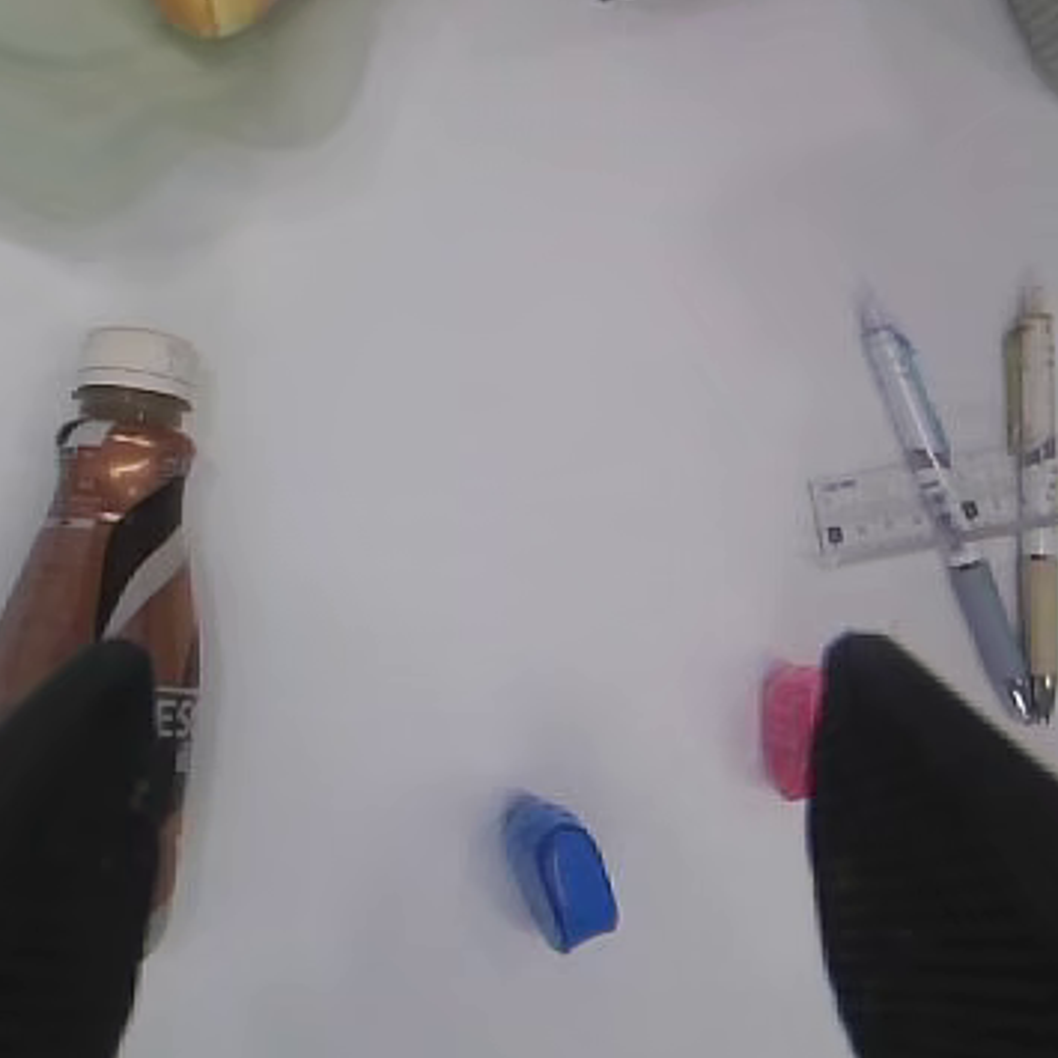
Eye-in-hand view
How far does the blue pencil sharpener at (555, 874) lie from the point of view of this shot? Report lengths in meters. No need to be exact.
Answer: 0.41 m.
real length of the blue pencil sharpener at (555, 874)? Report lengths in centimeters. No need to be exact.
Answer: Estimated 5 cm.
